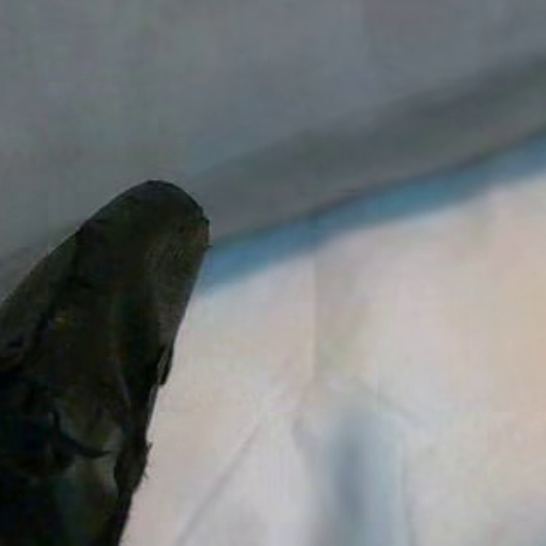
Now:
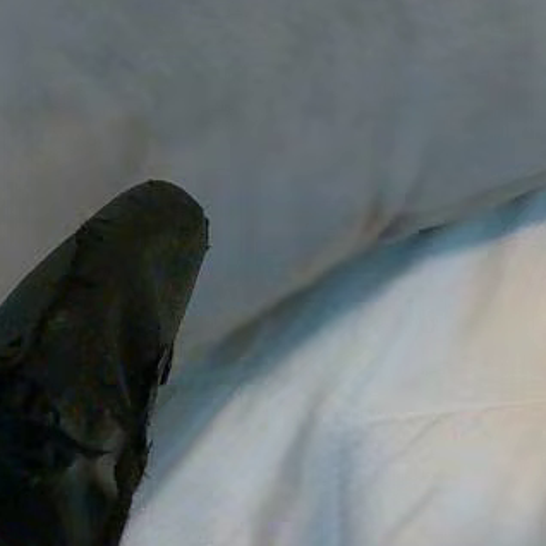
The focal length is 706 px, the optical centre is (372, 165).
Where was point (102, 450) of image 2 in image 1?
on the gripper
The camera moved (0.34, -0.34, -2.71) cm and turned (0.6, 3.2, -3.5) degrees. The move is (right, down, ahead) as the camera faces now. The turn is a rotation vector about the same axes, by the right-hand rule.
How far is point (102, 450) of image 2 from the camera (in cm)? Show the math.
Same point in image 1: it moves with the camera, so can't triangulate
Depth ≈ 6.7 cm
